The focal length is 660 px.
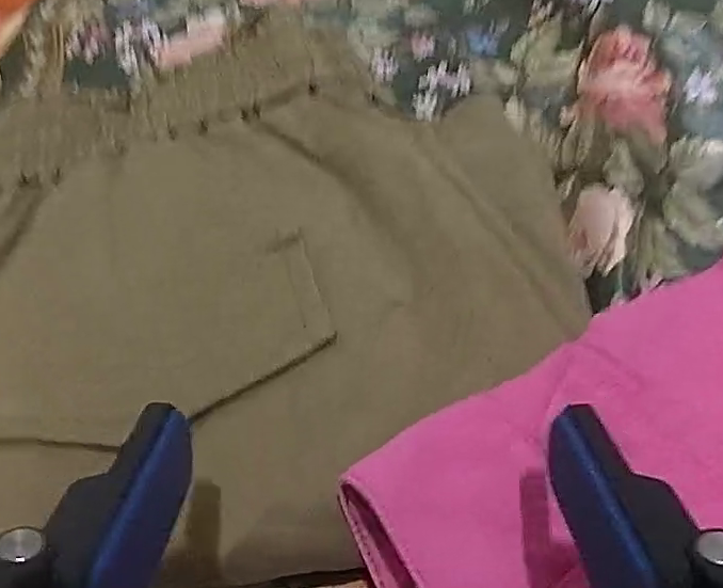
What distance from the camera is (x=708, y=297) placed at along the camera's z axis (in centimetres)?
17.5

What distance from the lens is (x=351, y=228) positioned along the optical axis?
0.648ft

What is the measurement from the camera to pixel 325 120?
0.736 ft

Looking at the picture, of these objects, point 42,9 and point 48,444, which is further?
point 42,9

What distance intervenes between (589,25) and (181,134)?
18.0 cm

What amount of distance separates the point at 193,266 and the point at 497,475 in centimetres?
10.4

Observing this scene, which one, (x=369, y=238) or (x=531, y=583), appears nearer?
(x=531, y=583)

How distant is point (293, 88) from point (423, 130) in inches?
1.99

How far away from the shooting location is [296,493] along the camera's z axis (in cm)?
15.4

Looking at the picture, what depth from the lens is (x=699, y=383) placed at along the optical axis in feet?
0.498

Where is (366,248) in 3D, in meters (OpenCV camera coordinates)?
(0.001, -0.014, 0.193)

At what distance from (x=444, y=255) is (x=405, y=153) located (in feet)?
0.142

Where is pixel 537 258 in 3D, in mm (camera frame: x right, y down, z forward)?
(56, -11, 204)

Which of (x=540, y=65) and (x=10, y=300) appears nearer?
(x=10, y=300)

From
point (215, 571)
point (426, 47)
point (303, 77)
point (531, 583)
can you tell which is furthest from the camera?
point (426, 47)

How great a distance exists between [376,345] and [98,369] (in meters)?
0.076

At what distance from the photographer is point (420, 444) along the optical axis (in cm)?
14.5

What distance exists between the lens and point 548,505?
0.443 ft

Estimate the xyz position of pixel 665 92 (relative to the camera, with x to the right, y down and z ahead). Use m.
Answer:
(0.123, -0.080, 0.235)

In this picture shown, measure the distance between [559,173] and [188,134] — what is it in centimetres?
13.7

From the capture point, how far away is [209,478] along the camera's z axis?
15.5cm

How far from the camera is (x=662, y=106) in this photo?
23.2 cm

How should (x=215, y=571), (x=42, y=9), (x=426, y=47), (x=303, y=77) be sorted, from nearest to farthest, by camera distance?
1. (x=215, y=571)
2. (x=303, y=77)
3. (x=426, y=47)
4. (x=42, y=9)
